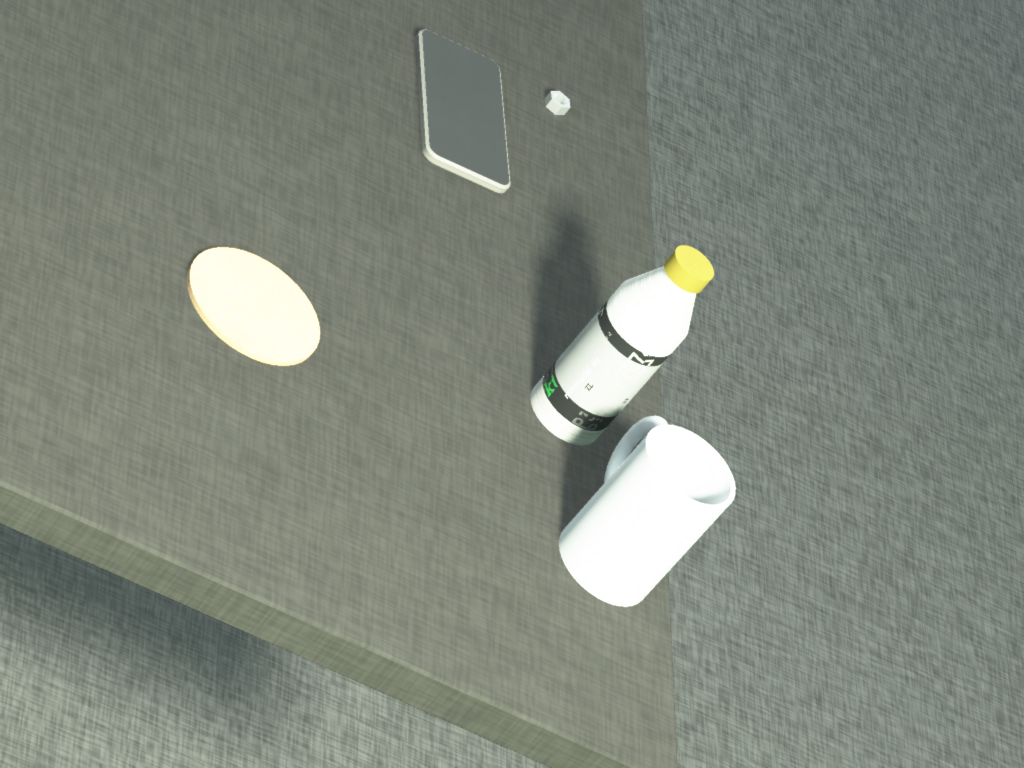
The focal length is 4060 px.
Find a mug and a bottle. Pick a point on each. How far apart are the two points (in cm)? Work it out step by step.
Mug: at (646, 511), depth ≈ 253.7 cm
Bottle: at (620, 348), depth ≈ 262.6 cm
Gap in the image plane ≈ 10.4 cm
Depth gap = 262.6 - 253.7 = 8.9 cm
Straight-line distance = sqrt(gap in the image plane^2 + depth gap^2) = sqrt(10.4^2 + 8.9^2) = 13.7 cm
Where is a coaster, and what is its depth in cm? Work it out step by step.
Location: (253, 306)
Opposite edges: (195, 260), (311, 353)
Span in pixels = sqrt((311 - 195)^2 + (353 - 260)^2) = 149 px
Physical span ≈ 9.4 cm
Depth = focal length * physical span / span in pixels = 4060 * 9.4 / 149 = 256.1 cm
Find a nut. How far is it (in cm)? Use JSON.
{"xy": [557, 102], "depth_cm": 293.6}
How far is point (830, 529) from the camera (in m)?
4.028
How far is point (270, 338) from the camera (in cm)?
256.1
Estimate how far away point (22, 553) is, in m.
3.332
